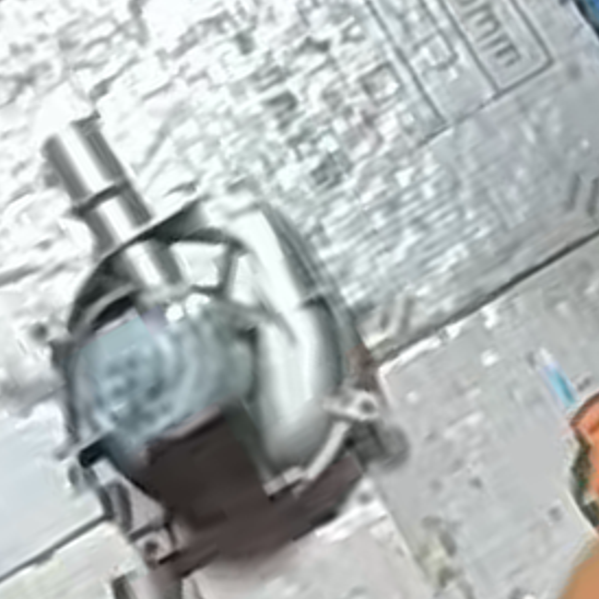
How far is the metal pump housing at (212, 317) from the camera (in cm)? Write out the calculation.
Edge pixels: (56, 131), (328, 520)
True size ~ 16.0 cm
Apparent size = sqrt((328 - 56)**2 + (520 - 131)**2) = 475 px
Focal length ~ 1720 px
Distance from the camera = focal length * true size / apparent size = 1720 * 16.0 / 475 = 57.9 cm
